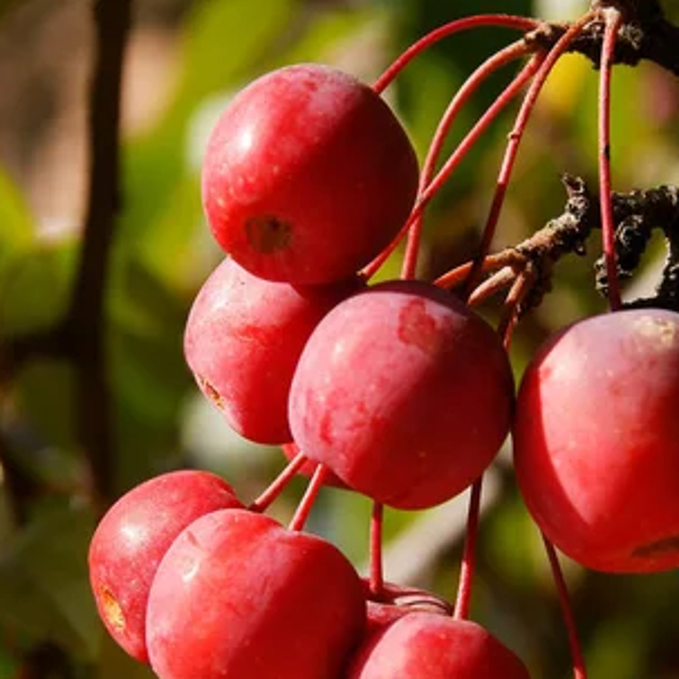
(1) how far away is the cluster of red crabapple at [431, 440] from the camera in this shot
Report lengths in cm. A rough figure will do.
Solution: 27 centimetres
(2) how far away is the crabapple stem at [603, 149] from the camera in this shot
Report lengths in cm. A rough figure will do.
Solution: 28 centimetres
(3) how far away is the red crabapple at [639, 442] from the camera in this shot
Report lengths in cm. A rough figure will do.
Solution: 26 centimetres
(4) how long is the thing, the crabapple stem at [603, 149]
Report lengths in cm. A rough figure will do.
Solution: 3 centimetres
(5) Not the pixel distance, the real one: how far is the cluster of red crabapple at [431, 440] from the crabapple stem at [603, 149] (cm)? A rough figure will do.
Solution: 4 centimetres
